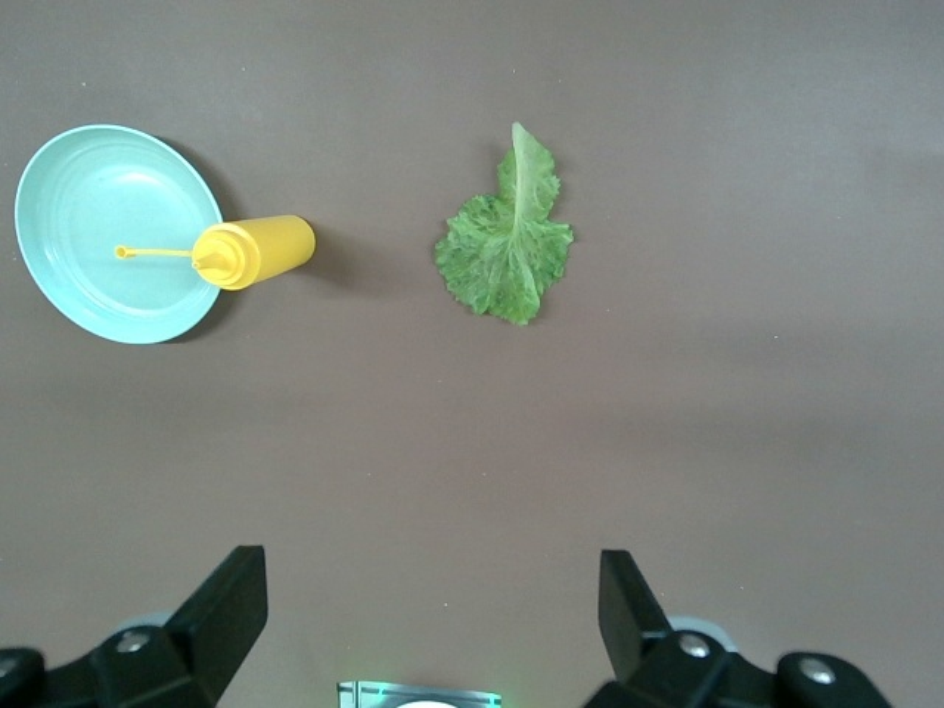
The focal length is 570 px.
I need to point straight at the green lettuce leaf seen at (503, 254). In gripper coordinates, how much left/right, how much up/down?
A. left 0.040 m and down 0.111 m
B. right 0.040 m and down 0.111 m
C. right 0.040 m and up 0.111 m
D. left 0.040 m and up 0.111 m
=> C
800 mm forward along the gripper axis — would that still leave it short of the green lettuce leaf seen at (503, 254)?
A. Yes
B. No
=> B
